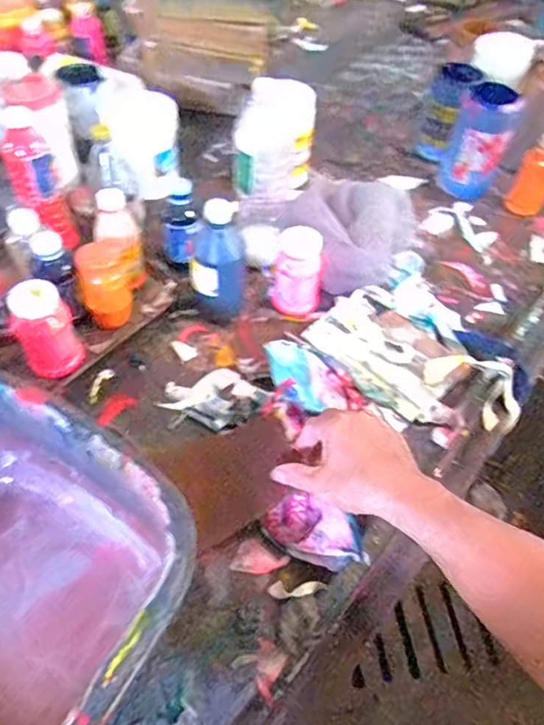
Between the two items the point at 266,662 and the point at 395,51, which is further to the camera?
the point at 395,51

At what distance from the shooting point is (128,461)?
438 mm

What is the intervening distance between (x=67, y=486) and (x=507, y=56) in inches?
41.35

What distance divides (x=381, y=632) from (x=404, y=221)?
1.855 ft

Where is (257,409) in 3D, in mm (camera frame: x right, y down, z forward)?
(-17, 55, 647)

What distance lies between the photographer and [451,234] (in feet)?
3.080

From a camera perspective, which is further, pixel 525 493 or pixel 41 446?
pixel 525 493

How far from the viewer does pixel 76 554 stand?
55.0cm

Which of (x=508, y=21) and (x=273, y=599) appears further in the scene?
(x=508, y=21)

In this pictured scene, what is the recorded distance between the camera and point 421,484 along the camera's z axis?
19.69 inches

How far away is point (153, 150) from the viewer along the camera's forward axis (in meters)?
0.904

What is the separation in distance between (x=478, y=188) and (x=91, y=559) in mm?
887

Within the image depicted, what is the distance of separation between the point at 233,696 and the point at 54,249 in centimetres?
53.1

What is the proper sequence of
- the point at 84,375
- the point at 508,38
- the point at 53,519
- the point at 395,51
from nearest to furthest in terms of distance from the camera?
the point at 53,519 < the point at 84,375 < the point at 508,38 < the point at 395,51

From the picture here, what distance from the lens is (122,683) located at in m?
0.351

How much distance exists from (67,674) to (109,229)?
1.670 ft

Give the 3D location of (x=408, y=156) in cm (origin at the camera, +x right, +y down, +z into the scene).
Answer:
(27.7, -41.7, 111.9)

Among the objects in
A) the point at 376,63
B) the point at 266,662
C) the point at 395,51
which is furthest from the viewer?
the point at 395,51

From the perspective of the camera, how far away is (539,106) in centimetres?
105.0

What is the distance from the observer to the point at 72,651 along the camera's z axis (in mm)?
497

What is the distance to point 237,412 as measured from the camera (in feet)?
2.134

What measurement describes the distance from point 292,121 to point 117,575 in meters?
0.746

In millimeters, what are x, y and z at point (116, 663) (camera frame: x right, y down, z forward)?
(-101, 195, 354)
